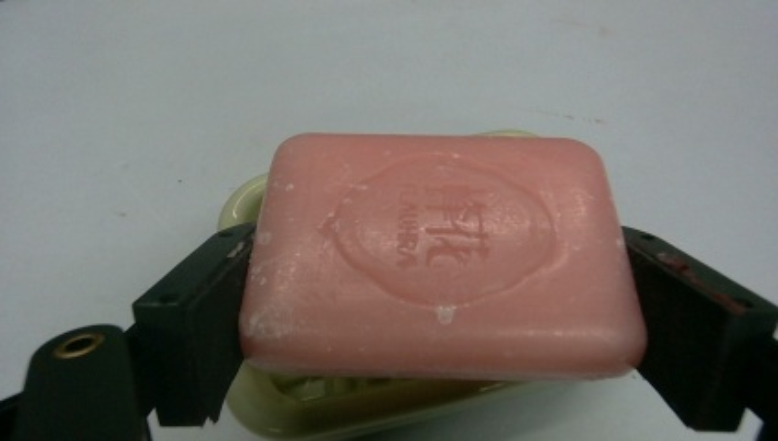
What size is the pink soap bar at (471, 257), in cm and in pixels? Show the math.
True span ≈ 7.2 cm
Edges: (254, 255), (627, 259)
Span in pixels = sqrt((627 - 254)^2 + (259 - 255)^2) = 373 px
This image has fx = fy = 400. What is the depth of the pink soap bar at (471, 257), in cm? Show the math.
Distance from the camera = focal length * true span / span in pixels = 400 * 7.2 / 373 = 7.7 cm
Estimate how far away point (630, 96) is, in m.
0.20
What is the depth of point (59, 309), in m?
0.15
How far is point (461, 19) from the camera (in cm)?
22.9
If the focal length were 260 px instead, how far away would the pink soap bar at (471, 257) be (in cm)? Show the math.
Distance from the camera = focal length * true span / span in pixels = 260 * 7.2 / 373 = 5.0 cm
